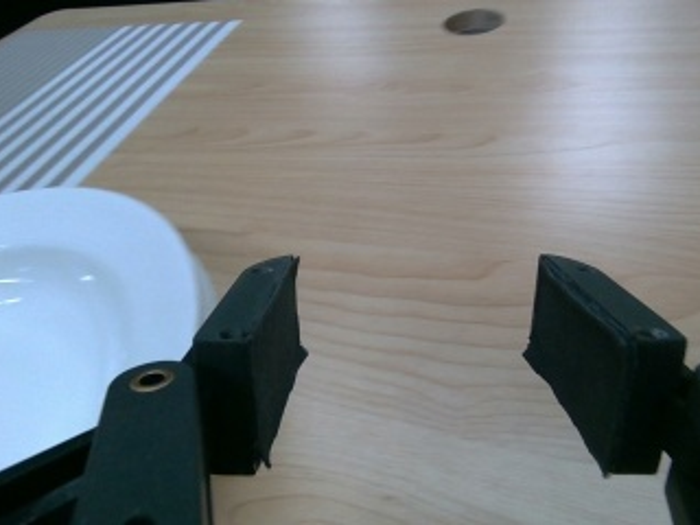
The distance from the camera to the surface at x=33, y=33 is 570 mm.
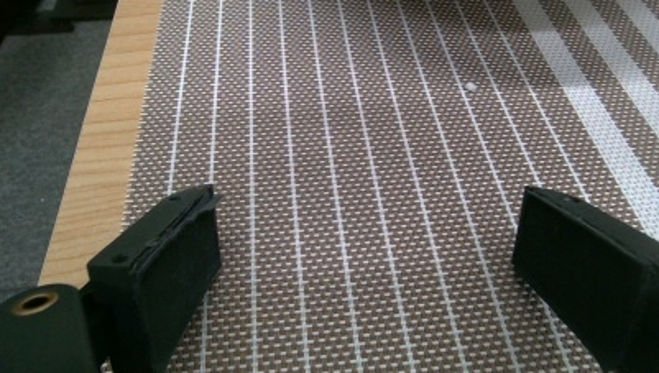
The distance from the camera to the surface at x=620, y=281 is 61 mm.
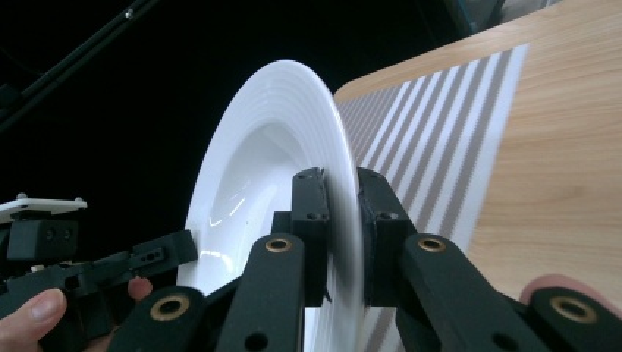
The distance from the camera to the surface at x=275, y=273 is 62 mm.
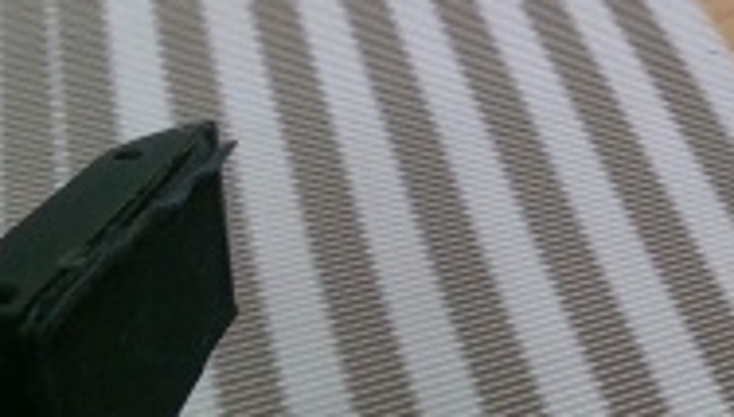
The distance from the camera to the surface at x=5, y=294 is 71 mm.
